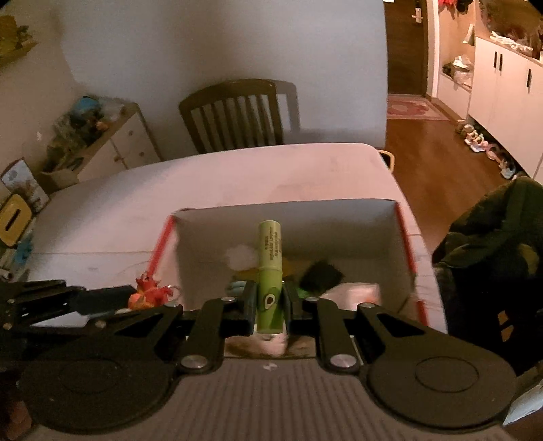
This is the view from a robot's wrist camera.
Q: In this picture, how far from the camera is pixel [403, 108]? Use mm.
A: 2162 mm.
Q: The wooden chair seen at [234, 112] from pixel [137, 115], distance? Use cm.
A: 54.9 cm.
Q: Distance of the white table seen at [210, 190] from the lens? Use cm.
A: 51.1 cm.
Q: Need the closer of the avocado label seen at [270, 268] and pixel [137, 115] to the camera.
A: The avocado label seen at [270, 268].
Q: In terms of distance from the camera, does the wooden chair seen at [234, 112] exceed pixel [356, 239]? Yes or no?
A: Yes.
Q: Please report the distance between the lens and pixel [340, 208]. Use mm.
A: 278 mm.
